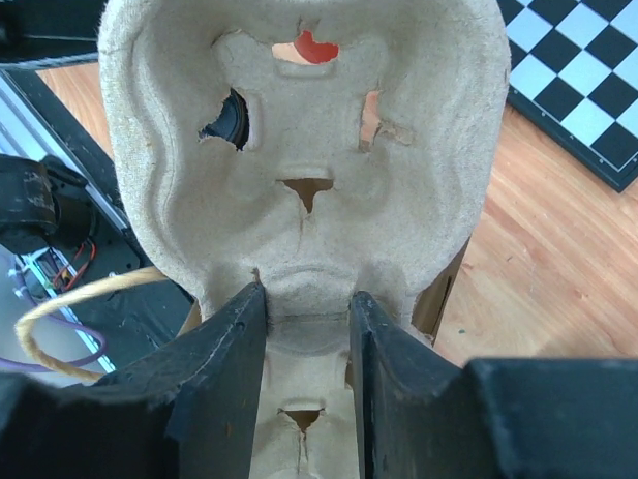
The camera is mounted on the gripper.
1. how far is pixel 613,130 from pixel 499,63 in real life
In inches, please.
15.8 inches
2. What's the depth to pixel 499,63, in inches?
4.2 inches
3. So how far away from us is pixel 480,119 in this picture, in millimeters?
114 millimeters
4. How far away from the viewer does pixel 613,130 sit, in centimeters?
42.1 centimeters
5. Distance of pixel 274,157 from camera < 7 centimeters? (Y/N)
N
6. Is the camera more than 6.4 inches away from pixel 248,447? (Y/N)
N
